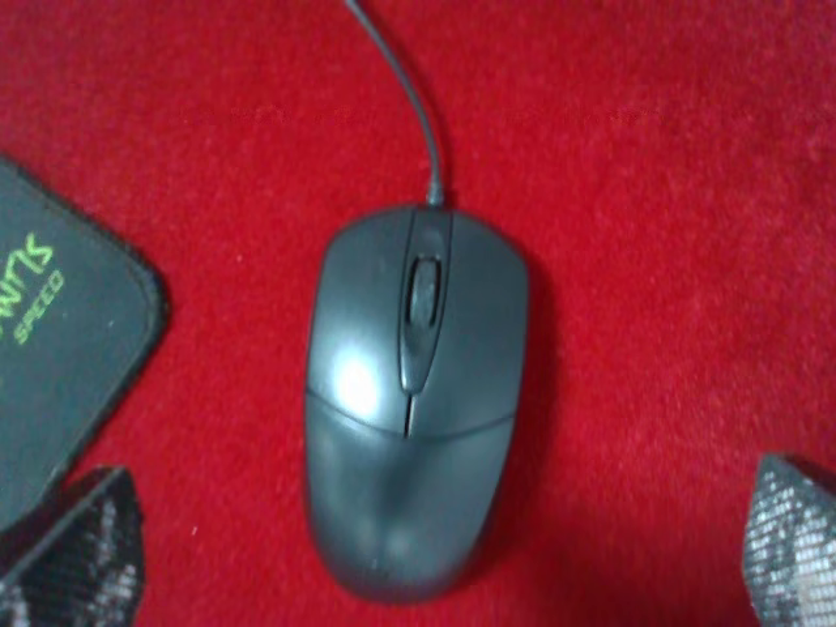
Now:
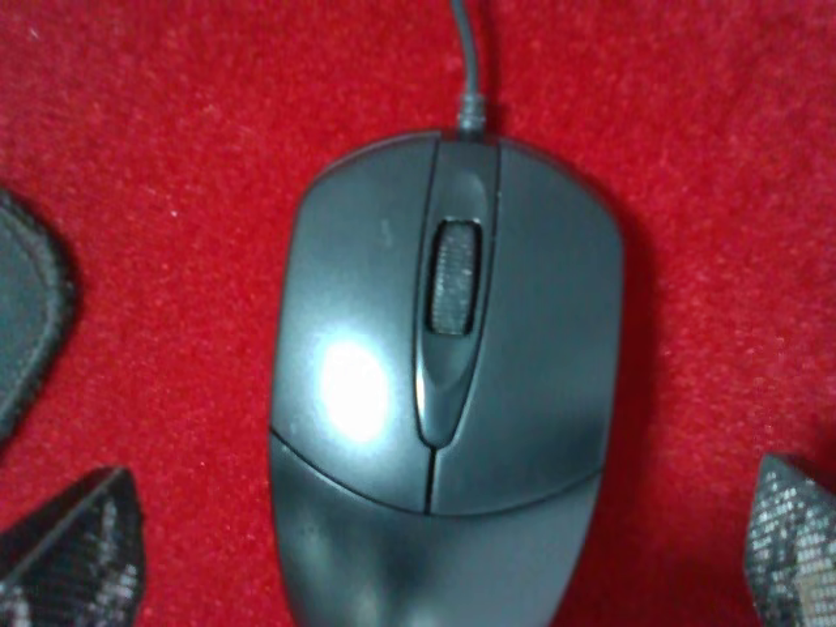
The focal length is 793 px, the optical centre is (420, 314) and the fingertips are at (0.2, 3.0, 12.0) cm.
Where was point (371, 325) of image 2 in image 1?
[372, 320]
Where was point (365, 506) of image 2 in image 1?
[366, 435]
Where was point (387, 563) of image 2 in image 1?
[378, 474]
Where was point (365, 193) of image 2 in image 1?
[368, 242]
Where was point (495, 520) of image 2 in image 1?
[448, 442]
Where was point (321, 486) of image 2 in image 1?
[338, 421]
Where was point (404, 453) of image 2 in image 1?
[391, 397]
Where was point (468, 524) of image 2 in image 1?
[431, 445]
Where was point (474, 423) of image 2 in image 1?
[436, 379]
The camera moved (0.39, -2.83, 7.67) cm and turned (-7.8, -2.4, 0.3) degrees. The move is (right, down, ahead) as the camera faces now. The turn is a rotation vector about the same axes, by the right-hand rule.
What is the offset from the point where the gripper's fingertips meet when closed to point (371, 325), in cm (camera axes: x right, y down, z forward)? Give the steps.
Match in image 1: (372, 320)
Lens distortion: small
With the camera's turn undone = (372, 320) rotated by (7.8, 2.4, -0.3) degrees = (405, 212)
Disparity in y = 212 - 325 = -113 px
Pixels from centre = 212 - 314 = -102 px
Depth = (focal length * move down - pixels from centre * move ahead) / disparity = (793 * (-2.83) - (-102) * 7.67) / (-113) = (-2244.19 - (-782.34)) / (-113) = -1461.85 / (-113) = 12.9 cm
Right of the camera = (x - centre x) * depth / focal length = (371 - 420) * 12.9 / 793 = -0.8 cm
Down from the camera = (y - centre y) * depth / focal length = (325 - 314) * 12.9 / 793 = 0.2 cm
Offset = (right, down, depth) - fingertips = (-0.8, 0.2, 12.9) - (0.2, 3.0, 12.0) = (-1.0, -2.8, 0.9) cm
Between the fingers? no
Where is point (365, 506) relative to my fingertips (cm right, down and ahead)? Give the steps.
Match in image 1: (366, 435)
Lens distortion: small
With the camera's turn undone = (366, 435) rotated by (7.8, 2.4, -0.3) degrees = (400, 326)
Disparity in y = 326 - 506 = -180 px
Pixels from centre = 326 - 314 = 12 px
Depth = (focal length * move down - pixels from centre * move ahead) / disparity = (793 * (-2.83) - 12 * 7.67) / (-180) = (-2244.19 - 92.04) / (-180) = -2336.23 / (-180) = 13.0 cm
Right of the camera = (x - centre x) * depth / focal length = (365 - 420) * 13.0 / 793 = -0.9 cm
Down from the camera = (y - centre y) * depth / focal length = (506 - 314) * 13.0 / 793 = 3.1 cm
Offset = (right, down, depth) - fingertips = (-0.9, 3.1, 13.0) - (0.2, 3.0, 12.0) = (-1.1, 0.1, 1.0) cm
Between the fingers? maybe
